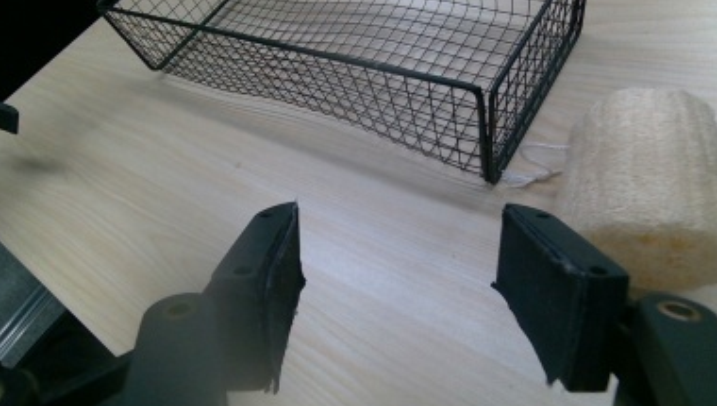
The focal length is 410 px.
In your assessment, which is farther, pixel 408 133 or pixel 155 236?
pixel 155 236

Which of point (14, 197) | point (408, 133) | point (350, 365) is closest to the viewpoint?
point (350, 365)

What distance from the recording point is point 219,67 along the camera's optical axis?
400 millimetres

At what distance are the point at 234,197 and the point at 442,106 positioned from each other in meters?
0.16

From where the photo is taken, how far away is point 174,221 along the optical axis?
30.6 cm

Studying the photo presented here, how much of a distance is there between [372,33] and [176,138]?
0.19 meters

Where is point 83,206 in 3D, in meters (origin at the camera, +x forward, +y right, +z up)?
(0.350, -0.234, -0.003)

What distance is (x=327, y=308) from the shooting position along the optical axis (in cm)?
23.3

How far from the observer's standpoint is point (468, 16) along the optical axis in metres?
0.33

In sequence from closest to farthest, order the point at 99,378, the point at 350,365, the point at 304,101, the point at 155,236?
the point at 99,378, the point at 350,365, the point at 155,236, the point at 304,101

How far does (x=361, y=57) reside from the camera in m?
0.34

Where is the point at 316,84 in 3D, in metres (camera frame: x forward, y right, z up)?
(0.342, -0.035, 0.099)

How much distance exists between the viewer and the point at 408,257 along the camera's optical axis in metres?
0.23

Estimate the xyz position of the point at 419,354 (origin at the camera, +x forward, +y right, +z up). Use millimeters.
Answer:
(205, 31, -76)

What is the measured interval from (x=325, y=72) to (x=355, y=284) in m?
0.19

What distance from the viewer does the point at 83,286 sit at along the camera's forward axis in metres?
0.30

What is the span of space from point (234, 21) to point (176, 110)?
12.5cm

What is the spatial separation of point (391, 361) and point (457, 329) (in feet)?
0.12

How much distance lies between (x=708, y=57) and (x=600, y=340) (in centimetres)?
26.7

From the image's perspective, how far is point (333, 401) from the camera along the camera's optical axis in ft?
0.67

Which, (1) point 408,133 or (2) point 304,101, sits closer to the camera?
(1) point 408,133

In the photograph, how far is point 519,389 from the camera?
0.18 metres

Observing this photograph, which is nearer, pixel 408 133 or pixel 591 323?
pixel 591 323
